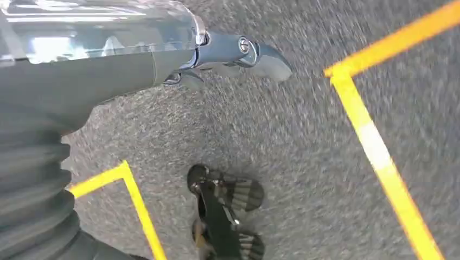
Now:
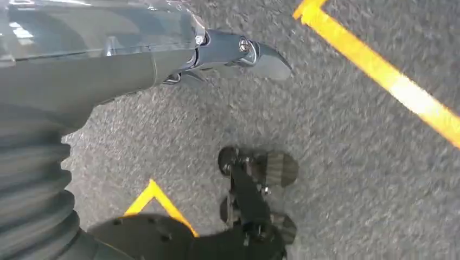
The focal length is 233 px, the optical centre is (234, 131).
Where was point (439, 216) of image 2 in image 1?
[392, 247]
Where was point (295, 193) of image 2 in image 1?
[268, 220]
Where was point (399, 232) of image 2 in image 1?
out of view
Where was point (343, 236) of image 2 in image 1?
out of view
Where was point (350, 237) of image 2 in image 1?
out of view
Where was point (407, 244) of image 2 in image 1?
out of view
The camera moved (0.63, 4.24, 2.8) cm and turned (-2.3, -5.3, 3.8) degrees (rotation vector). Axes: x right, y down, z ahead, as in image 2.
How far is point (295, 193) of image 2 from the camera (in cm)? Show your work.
Same point in image 1: (268, 220)
Lens distortion: small
With the camera's turn undone = (268, 220) rotated by (2.3, 5.3, -3.8) degrees = (295, 208)
Shift in y = 208 - 193 = 15 px
Pixels from centre = 208 - 131 = 77 px
Depth = (focal length * move down - pixels from centre * move ahead) / shift = (233 * 4.24 - 77 * 2.8) / 15 = (987.92 - 215.6) / 15 = 772.32 / 15 = 51.5 cm
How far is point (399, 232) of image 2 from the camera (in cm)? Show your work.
Same point in image 1: out of view, so can't triangulate
Depth ≈ 45.5 cm
